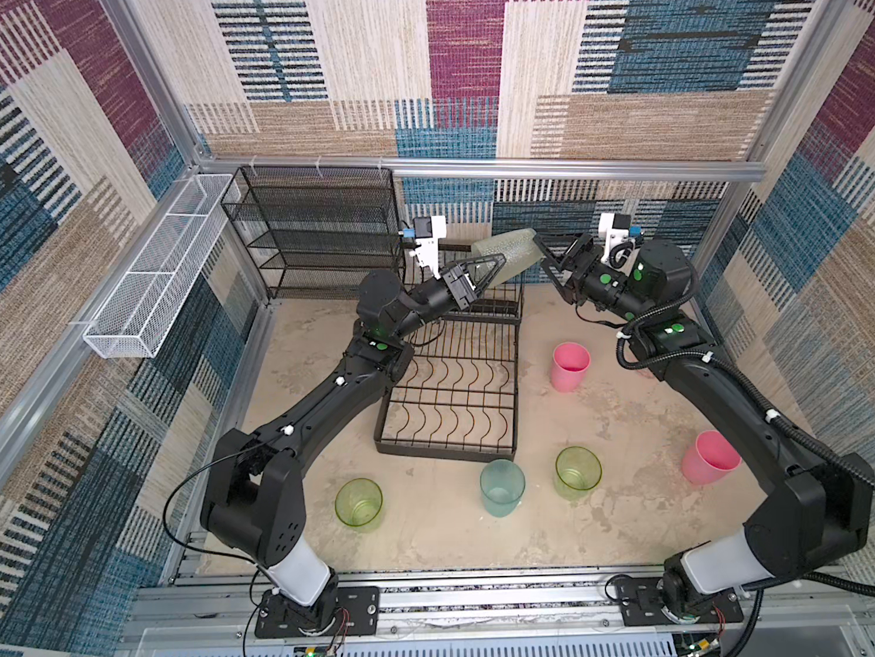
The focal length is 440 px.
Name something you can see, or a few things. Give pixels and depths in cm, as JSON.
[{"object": "green cup", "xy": [578, 469], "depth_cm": 89.7}, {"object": "teal frosted cup", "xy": [503, 485], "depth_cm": 86.2}, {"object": "black mesh shelf rack", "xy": [315, 232], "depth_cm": 112.8}, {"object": "opaque pink cup", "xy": [568, 368], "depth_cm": 94.3}]
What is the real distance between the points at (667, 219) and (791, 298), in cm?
34.9
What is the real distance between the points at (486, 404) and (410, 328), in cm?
39.1
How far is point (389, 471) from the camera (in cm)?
90.7
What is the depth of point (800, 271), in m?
0.869
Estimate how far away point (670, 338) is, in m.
0.576
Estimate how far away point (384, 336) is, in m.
0.637
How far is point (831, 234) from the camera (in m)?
0.791
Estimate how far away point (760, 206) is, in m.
0.982
